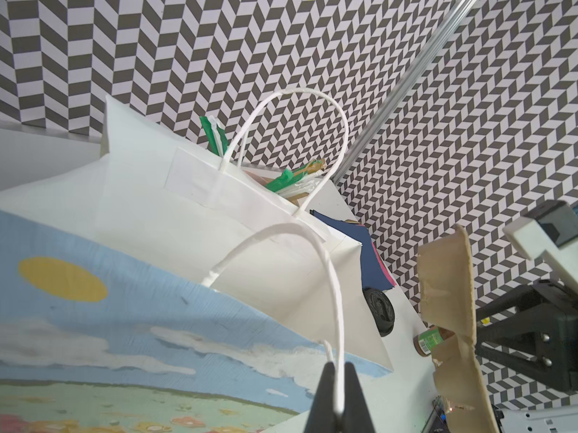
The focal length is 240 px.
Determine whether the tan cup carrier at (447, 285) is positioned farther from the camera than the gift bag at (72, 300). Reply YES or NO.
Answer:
YES
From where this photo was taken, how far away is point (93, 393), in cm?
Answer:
Close to 15.6 cm.
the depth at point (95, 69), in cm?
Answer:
Maybe 46.2 cm.
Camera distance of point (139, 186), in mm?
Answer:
About 192 mm.
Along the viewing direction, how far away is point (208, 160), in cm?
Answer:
Its depth is about 20.8 cm.
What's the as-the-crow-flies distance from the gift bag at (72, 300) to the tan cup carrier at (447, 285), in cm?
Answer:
~23.5 cm
